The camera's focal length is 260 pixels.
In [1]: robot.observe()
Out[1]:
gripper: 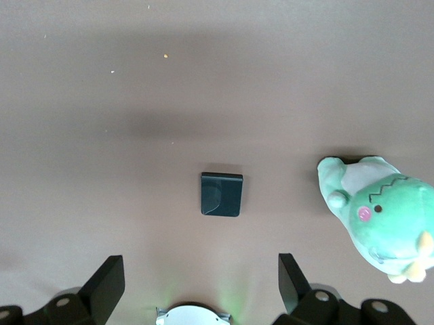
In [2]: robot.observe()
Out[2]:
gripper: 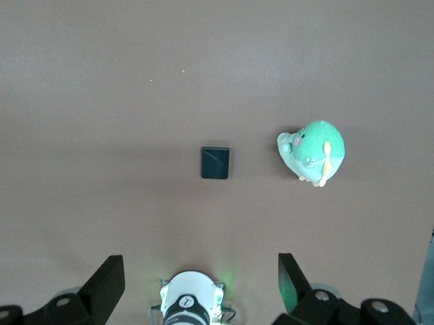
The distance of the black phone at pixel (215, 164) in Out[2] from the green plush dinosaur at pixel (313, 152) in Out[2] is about 26 cm.
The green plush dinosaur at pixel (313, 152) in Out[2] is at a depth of 51 cm.
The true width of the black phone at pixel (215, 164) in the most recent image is 7 cm.
